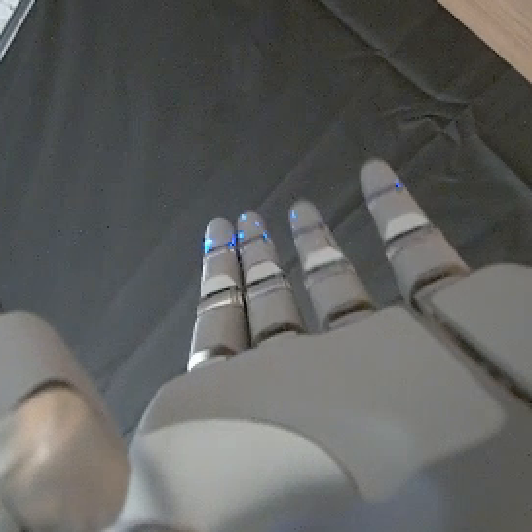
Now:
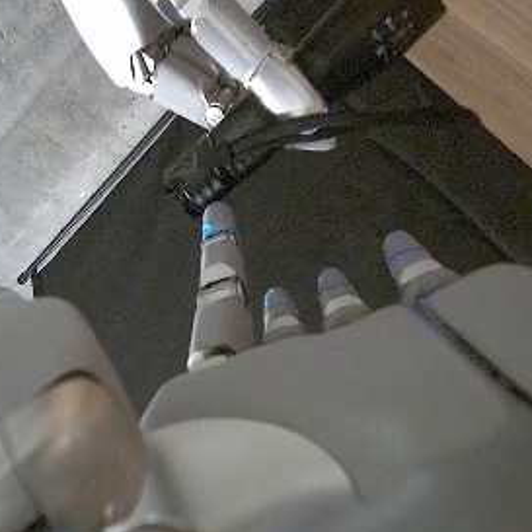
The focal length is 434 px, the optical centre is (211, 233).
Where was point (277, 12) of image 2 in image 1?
out of view
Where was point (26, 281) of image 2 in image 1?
out of view
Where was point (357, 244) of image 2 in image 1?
[241, 59]
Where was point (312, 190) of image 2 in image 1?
[197, 15]
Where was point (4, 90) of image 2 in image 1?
out of view
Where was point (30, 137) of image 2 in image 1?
out of view
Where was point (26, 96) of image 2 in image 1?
out of view
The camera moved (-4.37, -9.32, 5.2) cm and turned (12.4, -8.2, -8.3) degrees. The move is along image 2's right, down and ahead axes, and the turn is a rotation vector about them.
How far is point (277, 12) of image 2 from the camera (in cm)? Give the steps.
Match in image 1: out of view, so can't triangulate
Depth ~ 85.3 cm
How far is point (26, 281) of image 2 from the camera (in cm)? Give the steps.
Match in image 1: out of view, so can't triangulate
Depth ~ 111.6 cm
